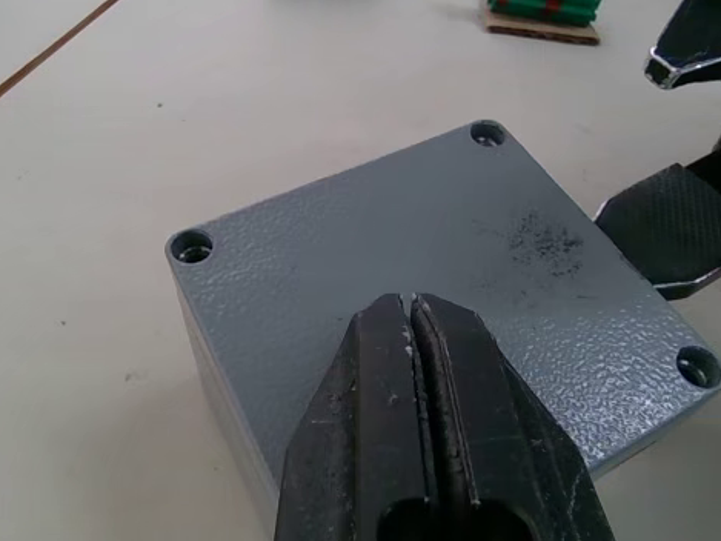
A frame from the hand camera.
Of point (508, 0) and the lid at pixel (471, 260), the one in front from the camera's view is the lid at pixel (471, 260).
